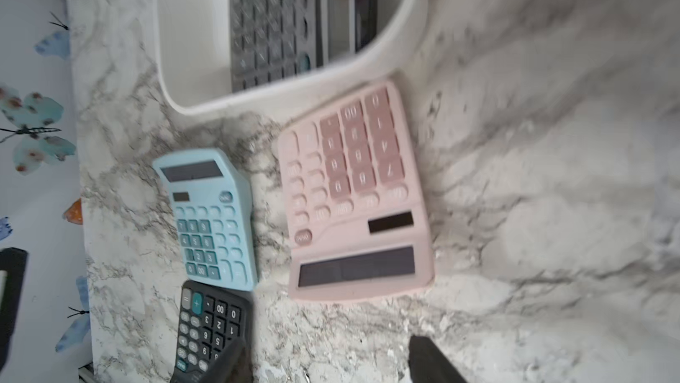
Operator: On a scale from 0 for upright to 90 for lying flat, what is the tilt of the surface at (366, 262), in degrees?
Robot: 58°
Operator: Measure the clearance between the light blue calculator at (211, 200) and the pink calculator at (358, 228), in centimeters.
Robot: 4.8 cm
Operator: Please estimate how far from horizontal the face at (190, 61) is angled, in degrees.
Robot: 77°
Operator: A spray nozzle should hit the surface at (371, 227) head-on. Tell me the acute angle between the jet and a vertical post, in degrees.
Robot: 8°
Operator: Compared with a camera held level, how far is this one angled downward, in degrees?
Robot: 62°
